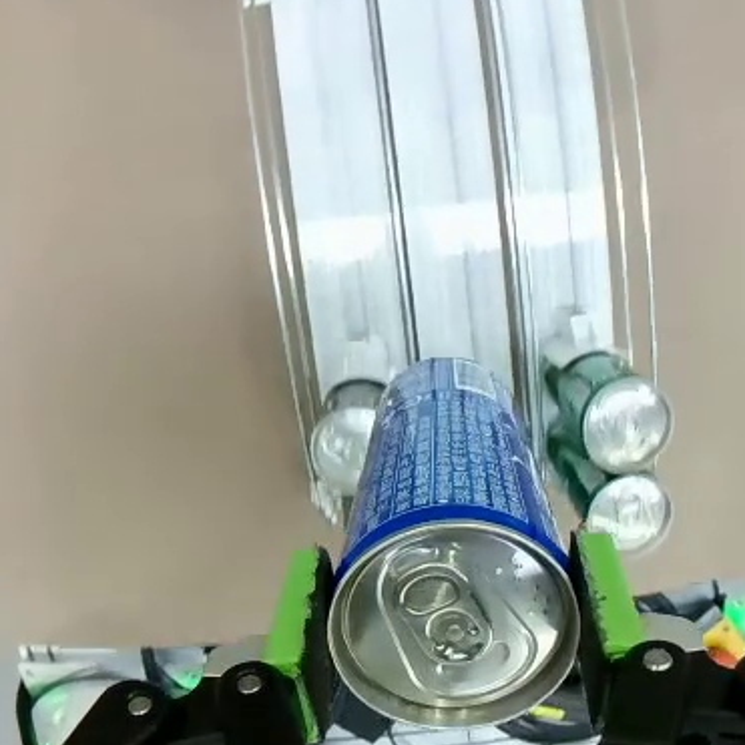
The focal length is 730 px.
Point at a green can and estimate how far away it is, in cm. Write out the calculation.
Pixel: (619, 414)
Endpoints: (572, 429), (651, 382)
Span in the image = √((651 - 572)² + (429 - 382)²) = 92 px
Real span ≈ 5.1 cm
Depth = focal length × real span / span in the image = 730 × 5.1 / 92 = 40.5 cm
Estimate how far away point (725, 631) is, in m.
0.68
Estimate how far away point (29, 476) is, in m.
0.54
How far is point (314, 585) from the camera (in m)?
0.14
